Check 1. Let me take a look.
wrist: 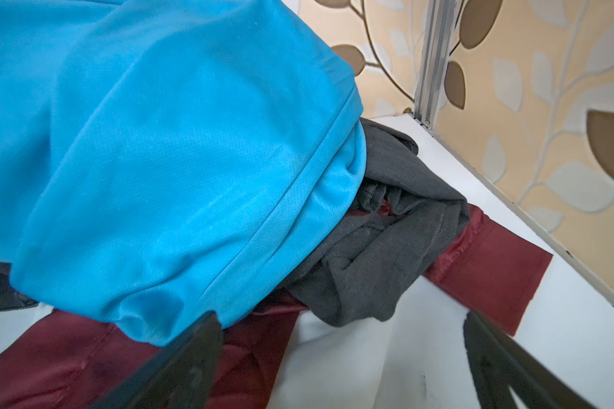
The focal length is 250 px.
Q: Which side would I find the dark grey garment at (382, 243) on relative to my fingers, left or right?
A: Right
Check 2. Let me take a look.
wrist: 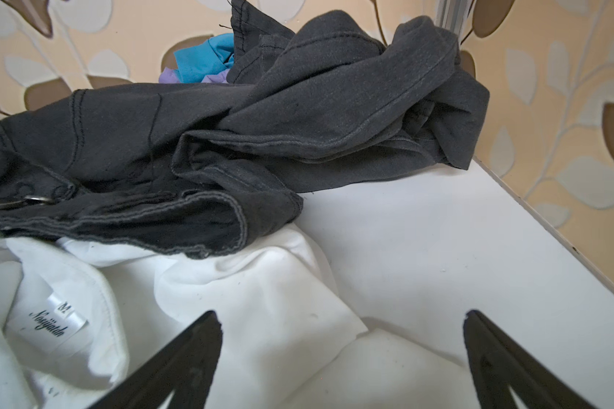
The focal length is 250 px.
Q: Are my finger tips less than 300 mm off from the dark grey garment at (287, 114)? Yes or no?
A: Yes
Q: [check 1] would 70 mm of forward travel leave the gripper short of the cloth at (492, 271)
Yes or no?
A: Yes
